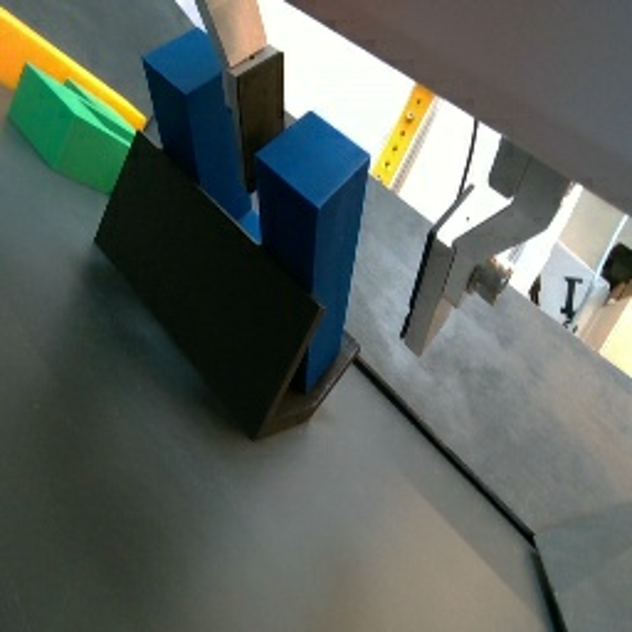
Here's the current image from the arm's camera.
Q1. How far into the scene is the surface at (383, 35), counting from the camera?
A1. 0.072 m.

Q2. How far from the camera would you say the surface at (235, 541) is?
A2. 0.108 m.

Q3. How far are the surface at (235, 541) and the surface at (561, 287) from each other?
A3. 2.838 m.

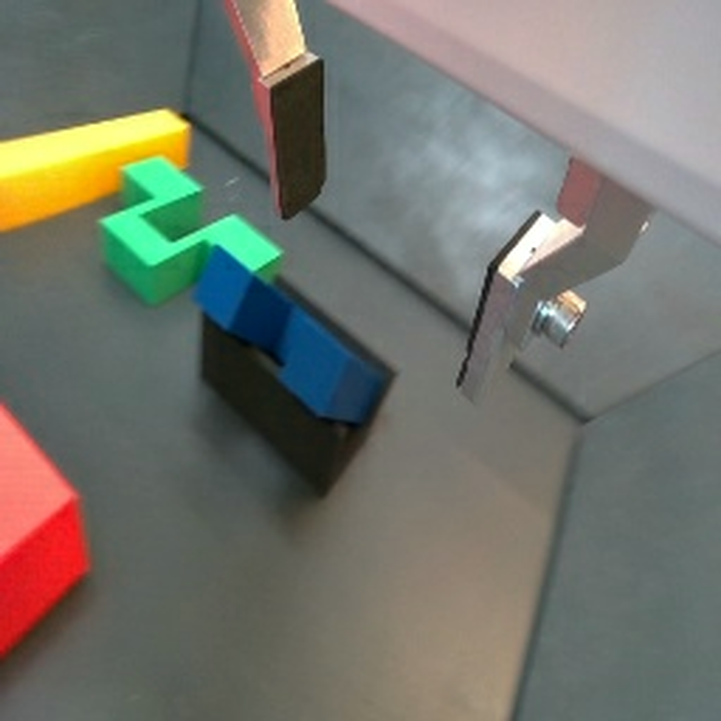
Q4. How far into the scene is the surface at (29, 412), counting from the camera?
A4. 0.274 m.

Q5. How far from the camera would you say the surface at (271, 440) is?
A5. 0.305 m.

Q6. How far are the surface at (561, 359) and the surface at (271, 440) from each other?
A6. 0.295 m.

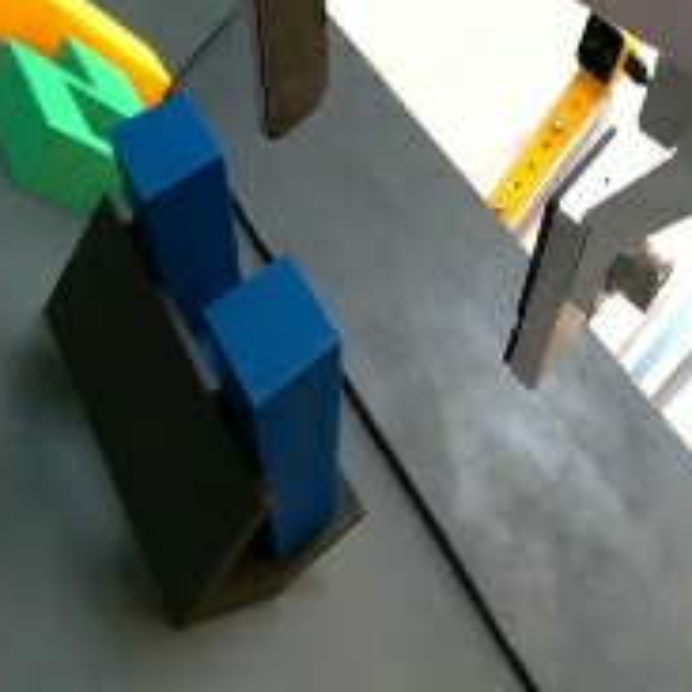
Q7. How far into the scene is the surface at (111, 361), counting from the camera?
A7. 0.222 m.

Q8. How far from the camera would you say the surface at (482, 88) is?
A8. 0.635 m.

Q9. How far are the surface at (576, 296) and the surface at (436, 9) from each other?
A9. 0.622 m.

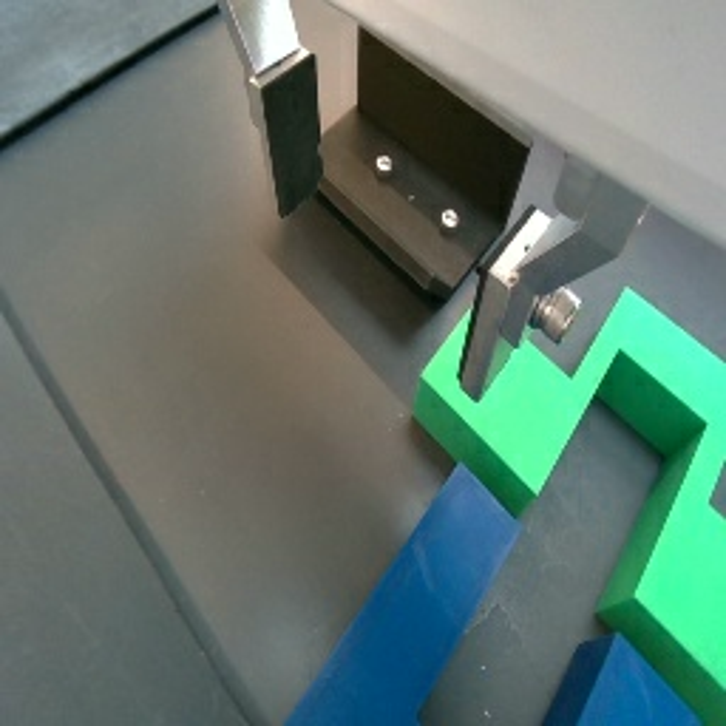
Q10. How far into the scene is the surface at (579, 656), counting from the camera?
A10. 0.172 m.

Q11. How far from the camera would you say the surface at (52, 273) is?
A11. 0.250 m.

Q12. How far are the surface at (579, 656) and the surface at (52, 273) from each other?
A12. 0.299 m.

